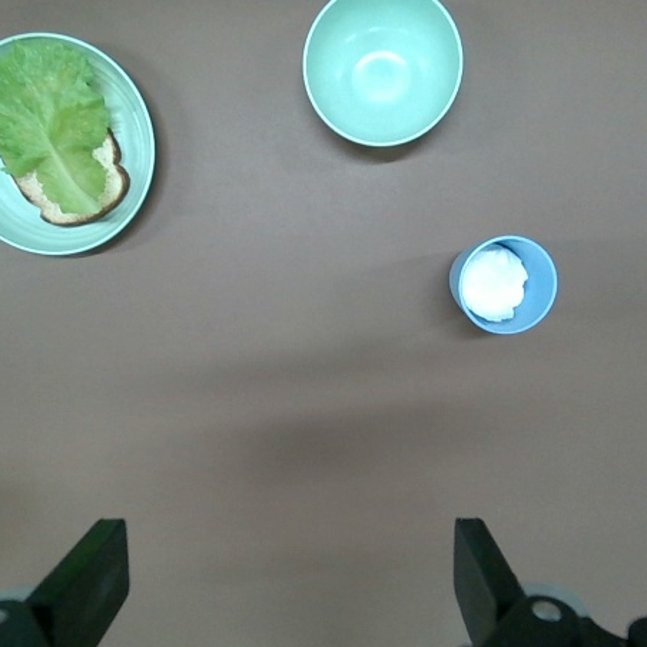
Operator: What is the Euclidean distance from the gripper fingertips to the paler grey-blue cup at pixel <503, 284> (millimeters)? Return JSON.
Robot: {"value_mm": 390}
